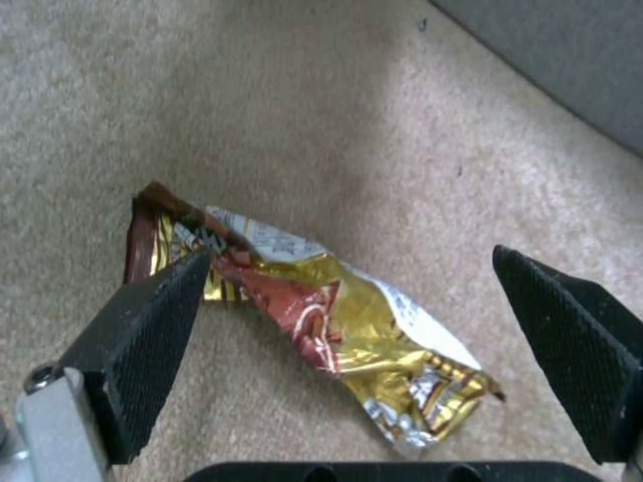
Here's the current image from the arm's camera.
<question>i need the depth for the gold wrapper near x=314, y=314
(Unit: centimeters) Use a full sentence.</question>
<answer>The distance from the camera to the gold wrapper near x=314, y=314 is 17.2 cm.</answer>
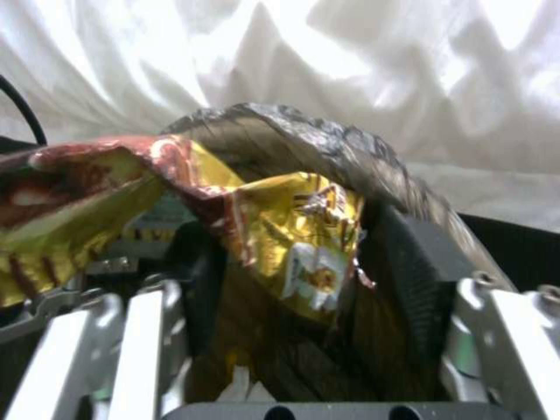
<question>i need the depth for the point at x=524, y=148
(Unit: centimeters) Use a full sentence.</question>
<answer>The distance from the camera to the point at x=524, y=148 is 22.7 cm.</answer>
